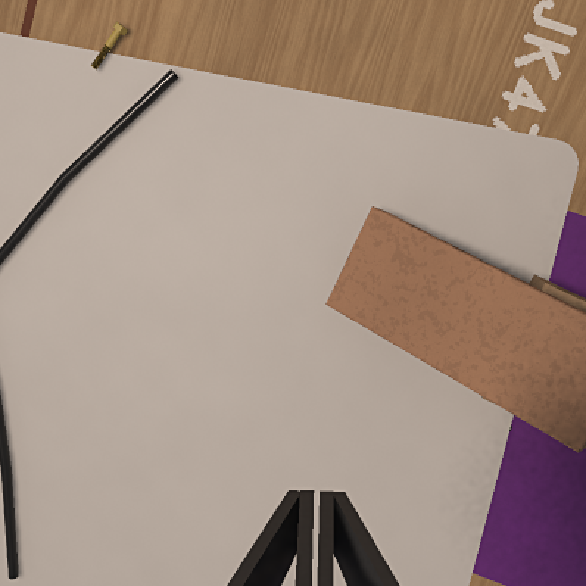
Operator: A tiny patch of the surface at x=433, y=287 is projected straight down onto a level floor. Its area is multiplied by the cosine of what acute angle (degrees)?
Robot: 23
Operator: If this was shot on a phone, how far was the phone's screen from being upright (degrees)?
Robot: 78
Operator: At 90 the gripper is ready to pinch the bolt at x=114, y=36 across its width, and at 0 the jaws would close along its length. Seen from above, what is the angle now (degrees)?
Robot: 52
